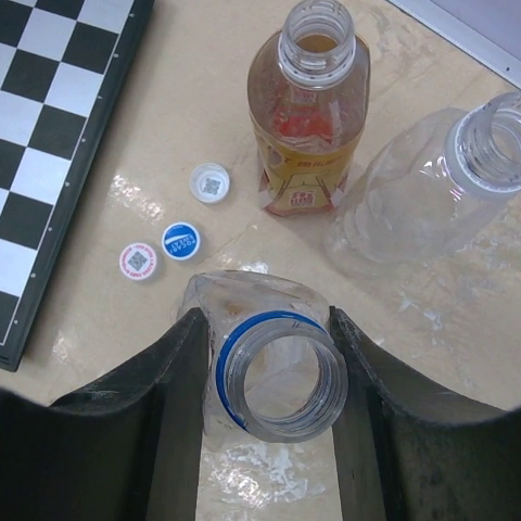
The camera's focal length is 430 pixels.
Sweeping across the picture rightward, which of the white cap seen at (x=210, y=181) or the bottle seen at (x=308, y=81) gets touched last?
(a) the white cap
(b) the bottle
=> b
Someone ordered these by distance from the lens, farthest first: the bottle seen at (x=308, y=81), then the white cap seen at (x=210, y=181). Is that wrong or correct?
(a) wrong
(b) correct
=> a
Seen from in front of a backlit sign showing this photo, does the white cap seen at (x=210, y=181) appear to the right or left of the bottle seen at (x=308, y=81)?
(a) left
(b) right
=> a
